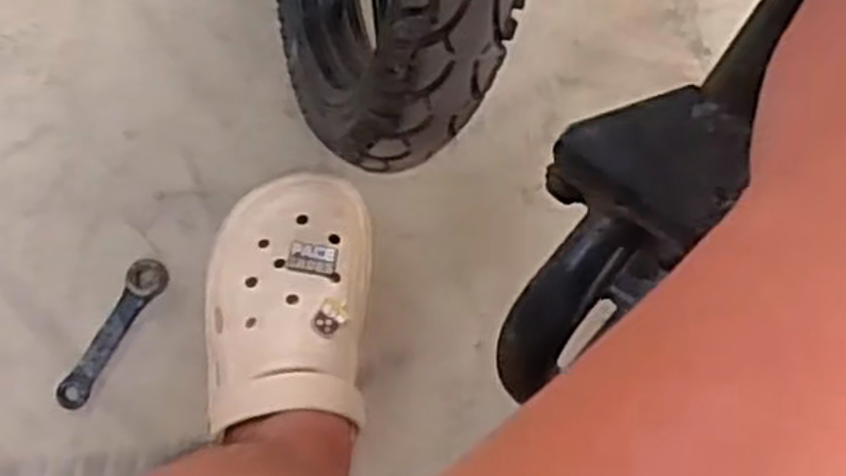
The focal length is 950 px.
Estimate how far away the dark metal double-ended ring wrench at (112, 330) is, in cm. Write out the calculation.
Opposite edges: (159, 260), (59, 405)
Real span parallel to the image plane ≈ 13.5 cm
Span in pixels = √((159 − 59)² + (405 − 260)²) = 176 px
Distance from the camera = focal length × real span / span in pixels = 950 × 13.5 / 176 = 72.9 cm
